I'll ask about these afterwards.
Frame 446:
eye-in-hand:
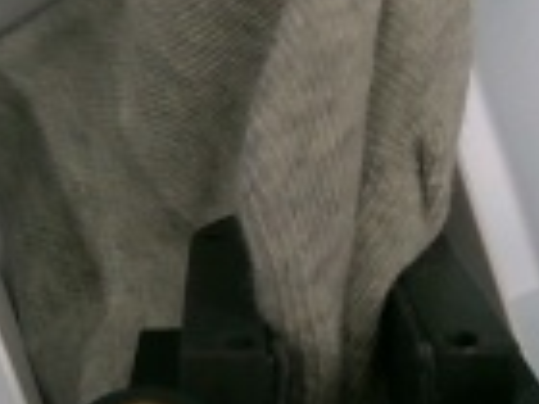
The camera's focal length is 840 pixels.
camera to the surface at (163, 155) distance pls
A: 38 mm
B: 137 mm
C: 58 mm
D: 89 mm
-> D
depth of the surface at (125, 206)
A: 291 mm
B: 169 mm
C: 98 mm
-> C
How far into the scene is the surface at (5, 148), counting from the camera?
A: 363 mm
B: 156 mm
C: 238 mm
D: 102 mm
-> D
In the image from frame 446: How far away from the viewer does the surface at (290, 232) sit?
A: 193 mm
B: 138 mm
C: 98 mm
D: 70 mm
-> D
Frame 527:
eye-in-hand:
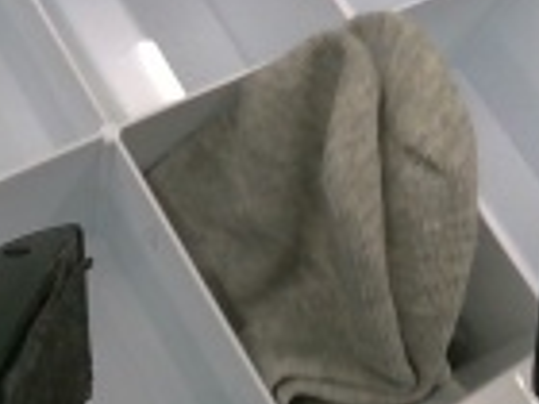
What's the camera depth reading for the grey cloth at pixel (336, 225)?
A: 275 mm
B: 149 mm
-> B
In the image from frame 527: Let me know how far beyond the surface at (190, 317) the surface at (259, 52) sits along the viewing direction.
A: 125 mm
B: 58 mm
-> B
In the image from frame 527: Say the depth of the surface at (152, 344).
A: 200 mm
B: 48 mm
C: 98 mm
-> A
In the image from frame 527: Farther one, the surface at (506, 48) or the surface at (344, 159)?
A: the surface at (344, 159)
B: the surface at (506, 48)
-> B
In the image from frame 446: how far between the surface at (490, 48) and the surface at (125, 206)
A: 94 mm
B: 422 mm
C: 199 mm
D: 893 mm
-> A
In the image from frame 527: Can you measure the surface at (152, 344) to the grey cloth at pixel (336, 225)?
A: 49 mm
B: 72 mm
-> B
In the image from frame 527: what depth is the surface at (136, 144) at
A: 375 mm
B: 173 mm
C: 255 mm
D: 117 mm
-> B
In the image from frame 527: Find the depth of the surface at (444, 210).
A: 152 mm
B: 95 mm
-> A
